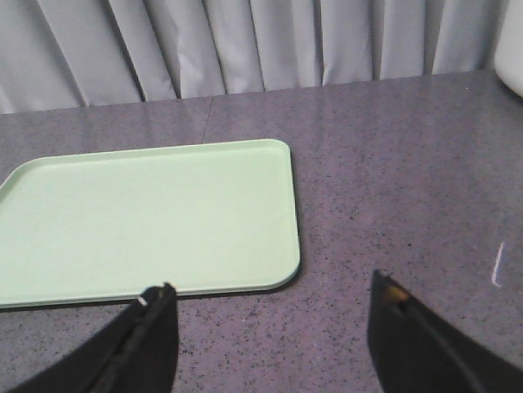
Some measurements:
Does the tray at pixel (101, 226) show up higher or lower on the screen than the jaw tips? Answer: higher
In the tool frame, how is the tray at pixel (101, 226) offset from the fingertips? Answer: left by 18.5 cm, down by 12.7 cm, forward by 33.6 cm
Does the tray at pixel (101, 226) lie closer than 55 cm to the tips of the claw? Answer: yes
